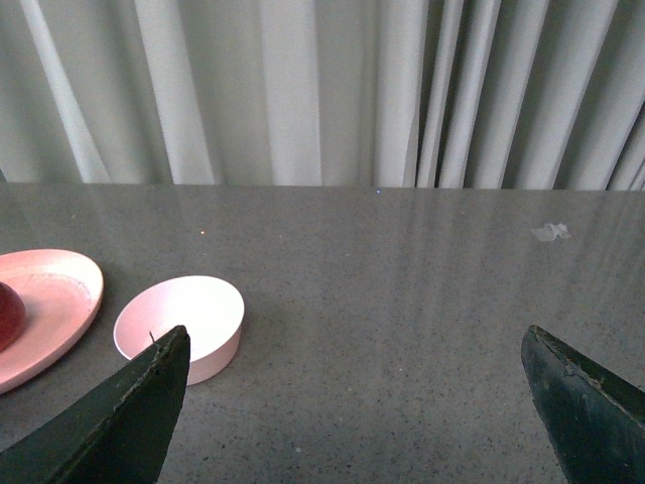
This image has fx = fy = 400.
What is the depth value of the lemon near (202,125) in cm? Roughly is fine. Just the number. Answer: lemon not visible
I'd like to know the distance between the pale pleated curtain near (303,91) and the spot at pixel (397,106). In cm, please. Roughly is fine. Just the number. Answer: 15
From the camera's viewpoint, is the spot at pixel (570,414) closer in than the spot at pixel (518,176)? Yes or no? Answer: yes
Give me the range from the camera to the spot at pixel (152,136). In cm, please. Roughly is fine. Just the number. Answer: 74
